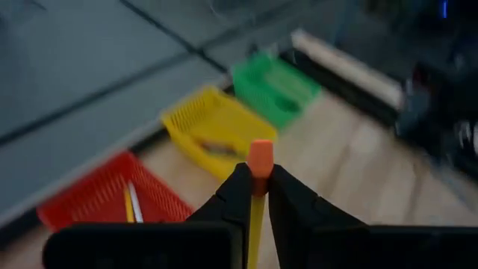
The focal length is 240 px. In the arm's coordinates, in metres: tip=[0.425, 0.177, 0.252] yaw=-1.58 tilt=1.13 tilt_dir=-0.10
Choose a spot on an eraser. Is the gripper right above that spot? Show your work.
Eraser: at (260, 158)
Going straight down, the gripper lands at: (262, 178)
Error right in the image ≈ -0.004 m
Error up in the image ≈ 0.001 m
Image right, in the arm's axes = (cos(yaw), sin(yaw)) = (cos(-1.58), sin(-1.58)) = (-0.009, -1.000)
Image up, in the arm's axes = (-sin(yaw), cos(yaw)) = (1.000, -0.009)
Move = error right × image right + error up × image up = -0.004 × (-0.009, -1.000) + 0.001 × (1.000, -0.009) = (0.001, 0.004) m
Target = tip + move = (0.425, 0.177) + (0.001, 0.004) = (0.426, 0.181) m
Length of the move = √(0.001² + 0.004²) = 0.004 m
Lined up (within 0.02 m)? 0.004 < 0.02, so yes
